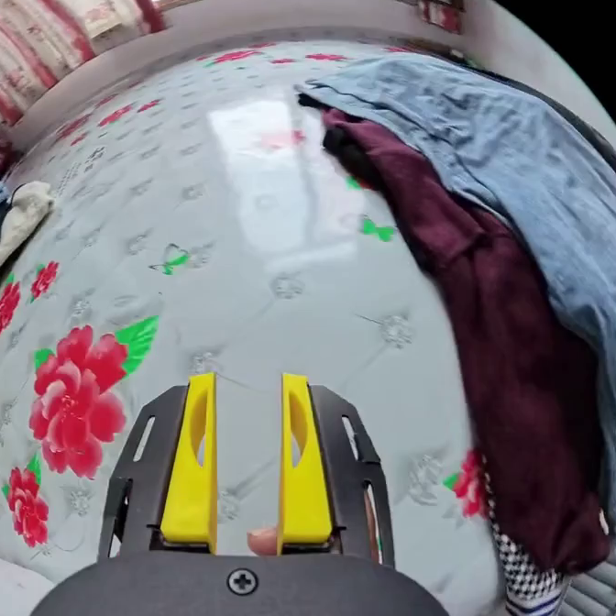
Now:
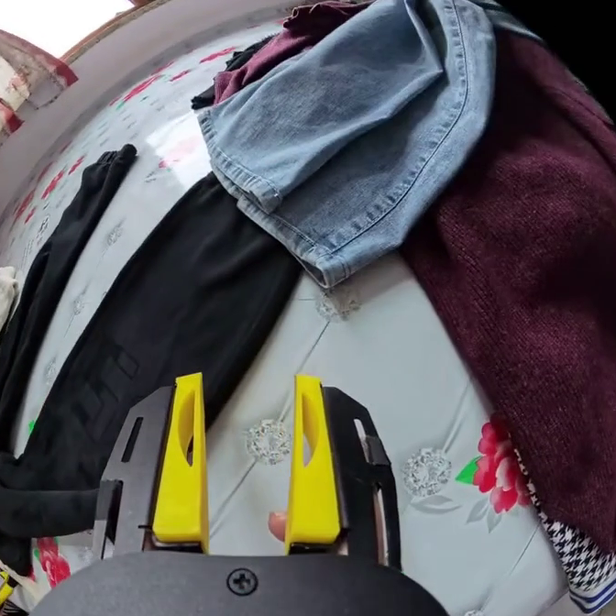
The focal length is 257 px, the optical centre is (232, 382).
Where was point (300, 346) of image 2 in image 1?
[357, 354]
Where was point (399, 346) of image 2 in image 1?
[426, 378]
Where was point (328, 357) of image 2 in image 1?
[377, 369]
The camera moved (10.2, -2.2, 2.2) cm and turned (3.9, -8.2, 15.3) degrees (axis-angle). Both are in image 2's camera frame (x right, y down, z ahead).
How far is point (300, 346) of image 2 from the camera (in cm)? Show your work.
Match in image 1: (357, 354)
Lens distortion: too large to triangulate
Depth by eye ≈ 22.1 cm
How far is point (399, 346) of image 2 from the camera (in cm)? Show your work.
Match in image 1: (426, 378)
Lens distortion: too large to triangulate
Depth by eye ≈ 18.5 cm
